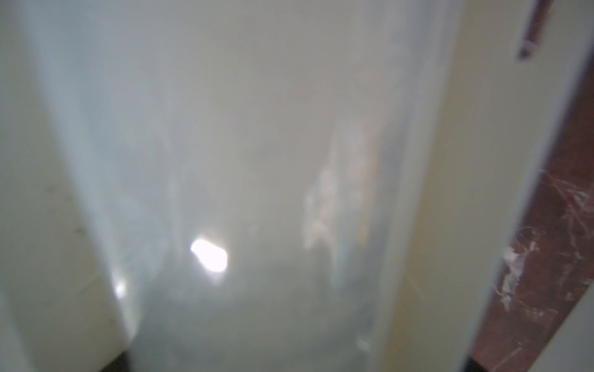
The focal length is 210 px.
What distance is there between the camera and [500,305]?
124mm

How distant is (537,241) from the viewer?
11.0cm

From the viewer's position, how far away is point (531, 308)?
0.407ft

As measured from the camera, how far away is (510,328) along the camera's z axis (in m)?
0.129

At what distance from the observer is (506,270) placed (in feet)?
0.380

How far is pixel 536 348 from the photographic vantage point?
13.4 centimetres

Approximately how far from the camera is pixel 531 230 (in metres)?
0.108
